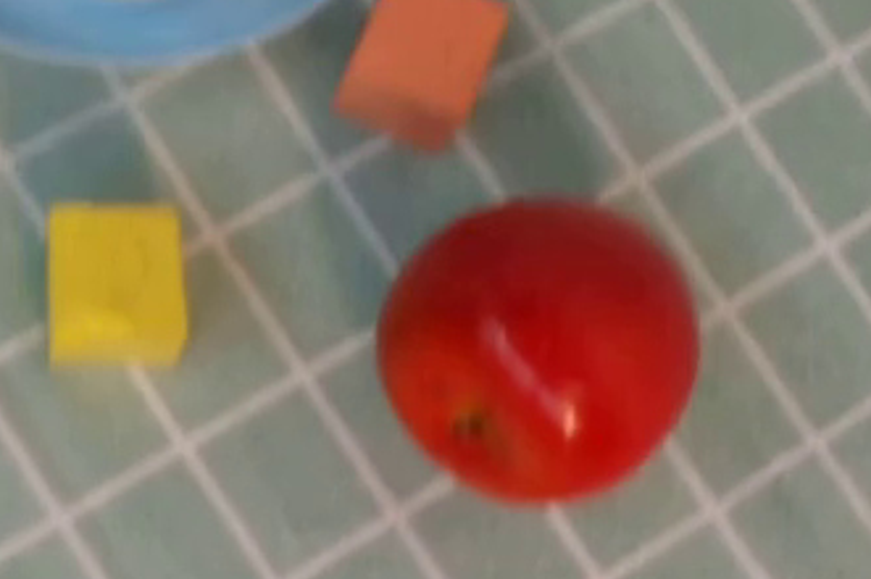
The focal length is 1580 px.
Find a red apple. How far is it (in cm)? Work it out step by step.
Position in the image: (538, 332)
Edges: (430, 457), (650, 237)
Size in the image = sqrt((650 - 430)^2 + (457 - 237)^2) = 311 px
Real size ≈ 8.2 cm
Depth = focal length * real size / size in the image = 1580 * 8.2 / 311 = 41.7 cm
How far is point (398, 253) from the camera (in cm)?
47.5
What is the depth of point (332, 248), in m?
0.472
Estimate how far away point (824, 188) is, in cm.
50.9
